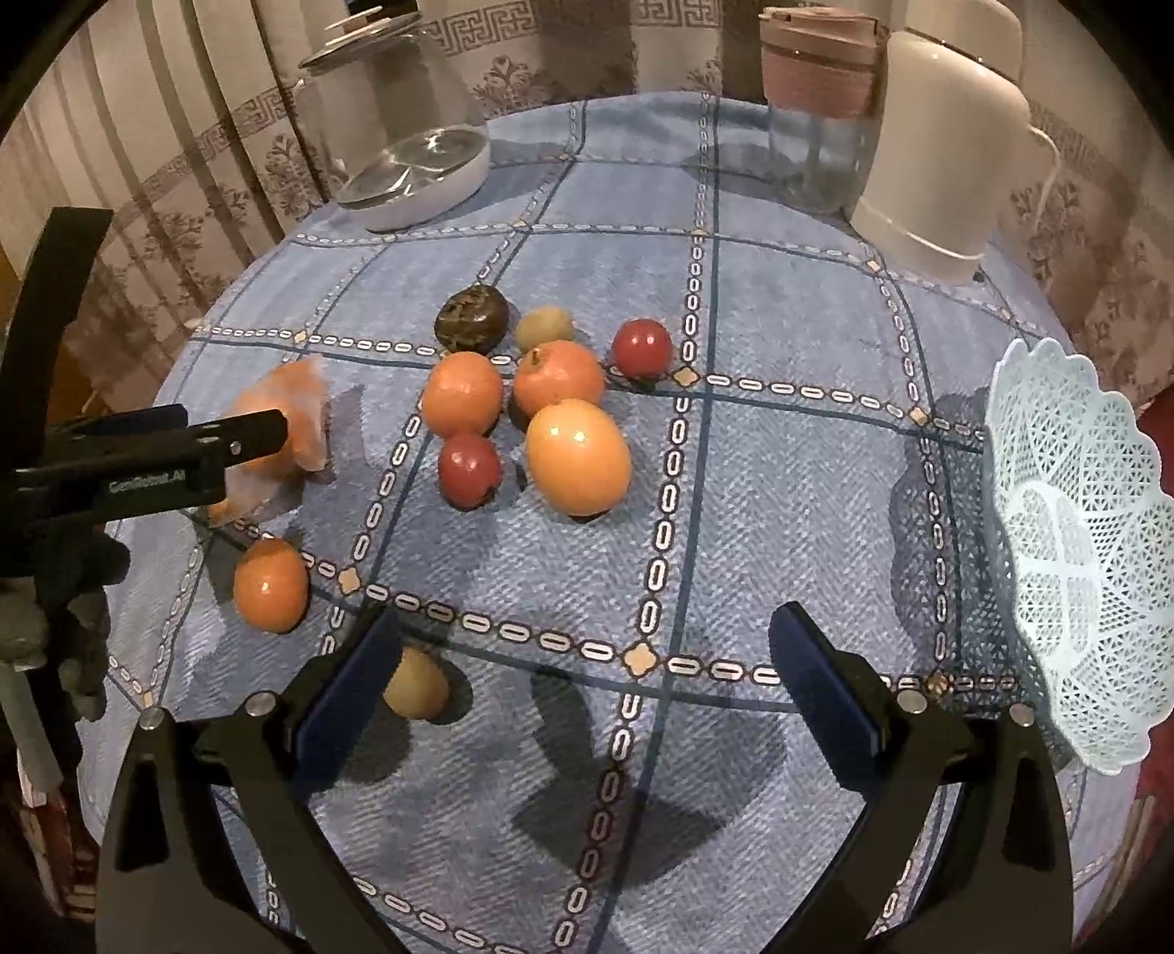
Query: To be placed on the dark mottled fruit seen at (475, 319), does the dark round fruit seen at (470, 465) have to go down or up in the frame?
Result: up
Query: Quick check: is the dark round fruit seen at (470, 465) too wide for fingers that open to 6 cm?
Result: no
